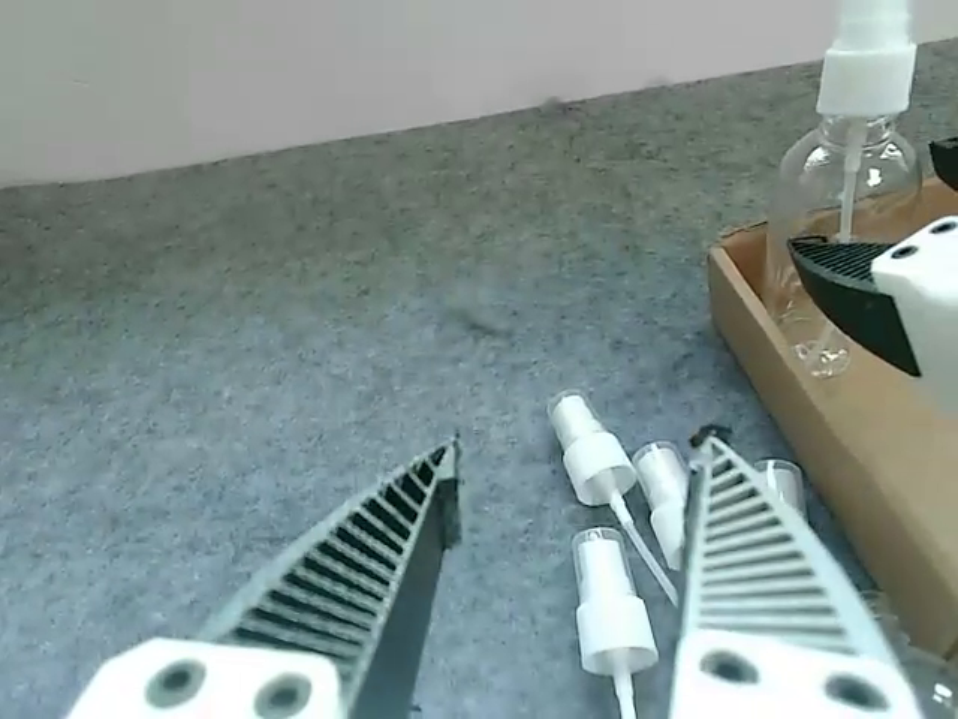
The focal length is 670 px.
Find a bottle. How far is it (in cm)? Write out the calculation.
Pixel: (849, 179)
Edges: (780, 167), (916, 202)
Size in pixels = sqrt((916 - 780)**2 + (202 - 167)**2) = 140 px
Actual size ~ 4.1 cm
Distance = focal length * actual size / size in pixels = 670 * 4.1 / 140 = 19.6 cm
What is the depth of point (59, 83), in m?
0.456
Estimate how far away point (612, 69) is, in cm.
41.7
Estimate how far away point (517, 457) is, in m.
0.271
